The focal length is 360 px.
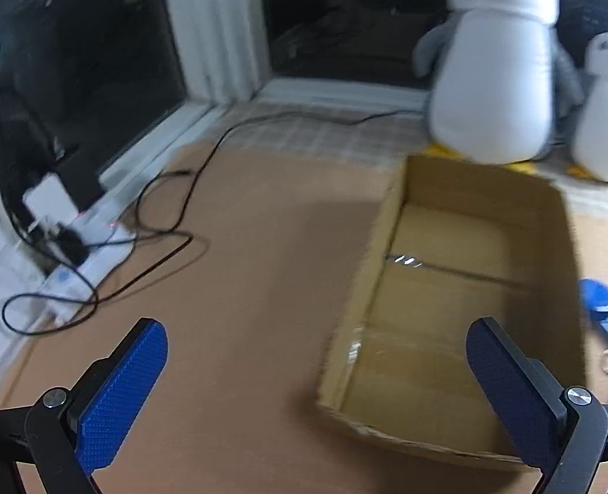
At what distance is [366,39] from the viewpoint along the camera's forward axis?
485mm

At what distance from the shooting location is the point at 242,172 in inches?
17.31

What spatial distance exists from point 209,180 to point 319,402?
0.326m

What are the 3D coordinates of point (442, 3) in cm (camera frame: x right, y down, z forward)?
(19.5, -34.3, 39.3)

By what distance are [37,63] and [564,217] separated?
0.570m

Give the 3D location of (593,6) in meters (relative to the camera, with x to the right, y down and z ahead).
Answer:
(0.403, -0.323, 0.285)

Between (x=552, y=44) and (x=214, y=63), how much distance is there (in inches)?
19.59

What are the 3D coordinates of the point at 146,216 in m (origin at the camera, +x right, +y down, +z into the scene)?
(-0.190, -0.034, 0.402)

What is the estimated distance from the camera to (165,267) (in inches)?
13.66

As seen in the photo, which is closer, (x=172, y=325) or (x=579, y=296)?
(x=579, y=296)

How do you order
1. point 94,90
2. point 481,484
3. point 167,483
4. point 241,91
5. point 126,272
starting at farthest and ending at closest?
point 241,91, point 94,90, point 126,272, point 167,483, point 481,484

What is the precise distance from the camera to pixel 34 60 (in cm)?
27.8

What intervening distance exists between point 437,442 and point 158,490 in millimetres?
203

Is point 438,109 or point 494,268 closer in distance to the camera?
point 494,268

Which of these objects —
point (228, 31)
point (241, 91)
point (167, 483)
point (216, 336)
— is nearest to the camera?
point (167, 483)

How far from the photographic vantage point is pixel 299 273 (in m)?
0.327

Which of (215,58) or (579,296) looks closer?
(579,296)

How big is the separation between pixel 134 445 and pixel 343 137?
1.450 feet

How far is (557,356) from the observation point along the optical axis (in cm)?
21.0

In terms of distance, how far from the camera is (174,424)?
24.0 cm

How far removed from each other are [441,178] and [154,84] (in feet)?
1.439

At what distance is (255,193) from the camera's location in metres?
0.410

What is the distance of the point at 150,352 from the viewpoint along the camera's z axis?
97 mm
